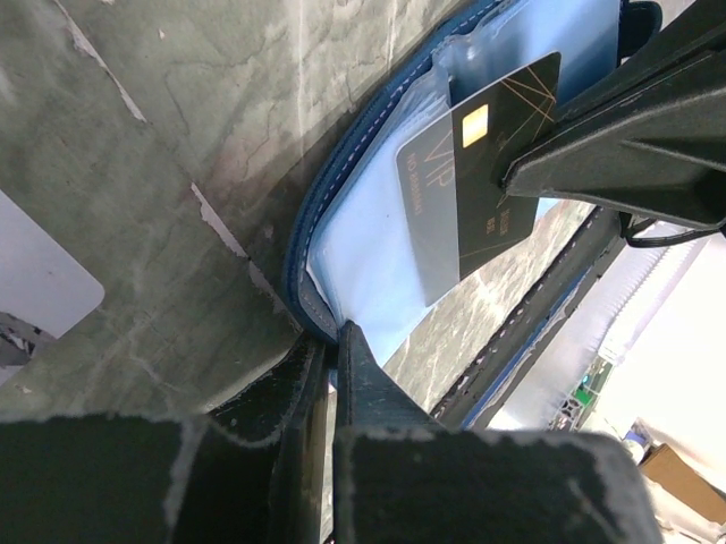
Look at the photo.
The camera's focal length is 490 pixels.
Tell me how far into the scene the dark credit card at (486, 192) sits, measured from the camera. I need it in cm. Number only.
15.8
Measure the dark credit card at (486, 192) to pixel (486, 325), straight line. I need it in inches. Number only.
5.5
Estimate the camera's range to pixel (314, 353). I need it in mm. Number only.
114
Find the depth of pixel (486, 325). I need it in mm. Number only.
282
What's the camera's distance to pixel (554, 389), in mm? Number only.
591
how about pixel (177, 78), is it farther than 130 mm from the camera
Nope
